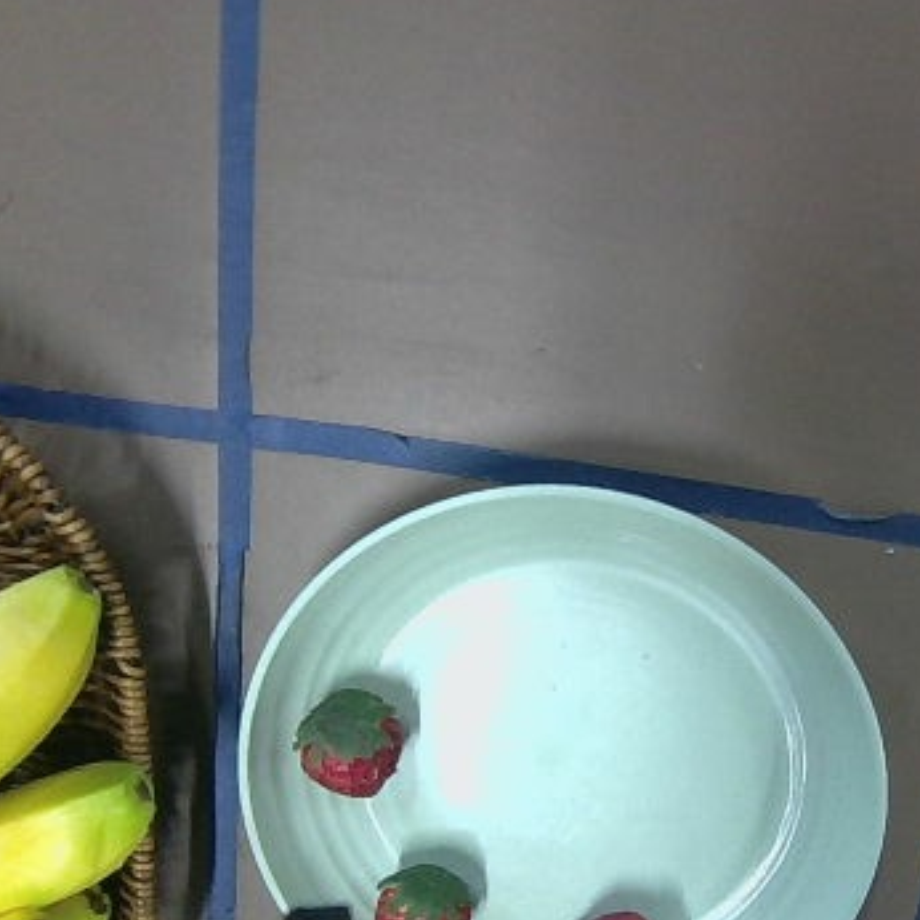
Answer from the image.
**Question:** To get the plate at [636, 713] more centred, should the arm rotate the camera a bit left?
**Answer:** No.

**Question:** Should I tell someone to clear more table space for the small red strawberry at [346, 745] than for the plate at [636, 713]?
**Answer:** No.

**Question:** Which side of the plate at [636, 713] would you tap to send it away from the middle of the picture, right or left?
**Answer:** Left.

